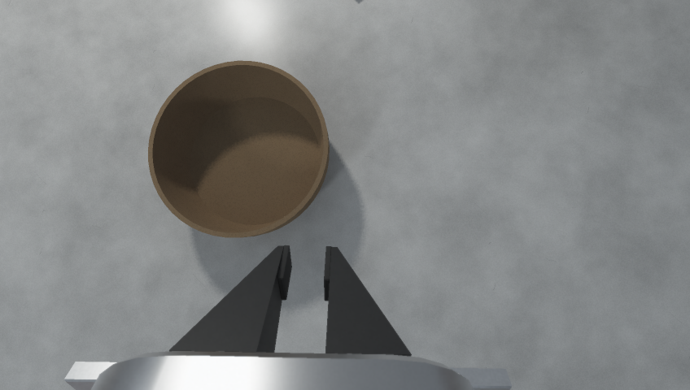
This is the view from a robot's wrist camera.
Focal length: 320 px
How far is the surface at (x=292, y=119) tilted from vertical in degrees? 90 degrees
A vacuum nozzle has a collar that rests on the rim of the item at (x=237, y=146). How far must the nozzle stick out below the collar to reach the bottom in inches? 1.5 inches
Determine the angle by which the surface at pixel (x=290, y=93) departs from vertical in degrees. 11 degrees
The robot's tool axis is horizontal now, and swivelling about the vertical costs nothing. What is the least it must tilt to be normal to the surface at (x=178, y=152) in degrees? 15 degrees
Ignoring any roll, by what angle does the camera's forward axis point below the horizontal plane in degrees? 82 degrees
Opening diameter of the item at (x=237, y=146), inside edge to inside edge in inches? 4.6 inches
